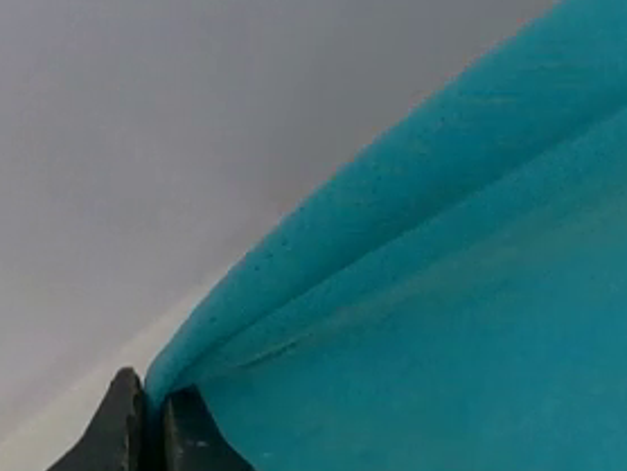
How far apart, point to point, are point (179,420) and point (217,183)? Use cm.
Around 45.4 centimeters.
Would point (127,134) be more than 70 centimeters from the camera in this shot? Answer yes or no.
no
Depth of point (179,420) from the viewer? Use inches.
Maybe 4.4 inches.
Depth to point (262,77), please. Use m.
That's 0.509 meters.
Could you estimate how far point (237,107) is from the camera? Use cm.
About 51.6 centimeters from the camera.
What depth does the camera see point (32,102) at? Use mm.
Roughly 426 millimeters from the viewpoint.
